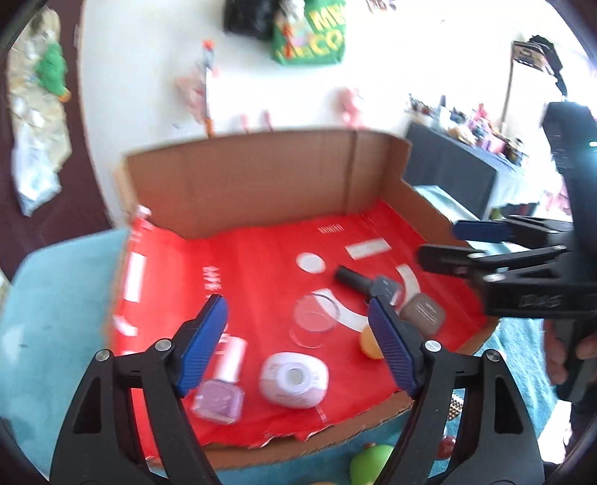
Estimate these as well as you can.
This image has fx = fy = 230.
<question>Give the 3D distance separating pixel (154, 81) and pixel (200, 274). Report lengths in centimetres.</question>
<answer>approx. 103.6cm</answer>
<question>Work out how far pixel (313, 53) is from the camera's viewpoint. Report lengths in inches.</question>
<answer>approx. 28.4in</answer>
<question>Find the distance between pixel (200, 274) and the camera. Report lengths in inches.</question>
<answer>approx. 9.8in</answer>
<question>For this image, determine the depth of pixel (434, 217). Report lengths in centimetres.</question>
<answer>approx. 25.6cm</answer>
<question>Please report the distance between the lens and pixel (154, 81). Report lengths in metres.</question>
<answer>approx. 0.717m</answer>
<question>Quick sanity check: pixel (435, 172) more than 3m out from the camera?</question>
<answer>no</answer>
